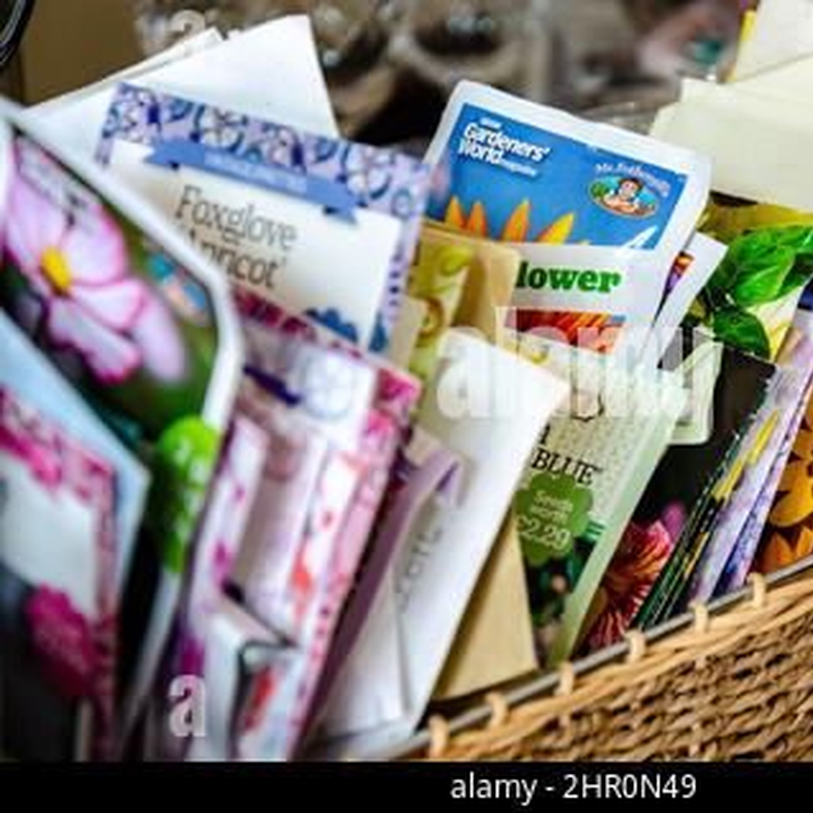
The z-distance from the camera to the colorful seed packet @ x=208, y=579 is 26 inches.
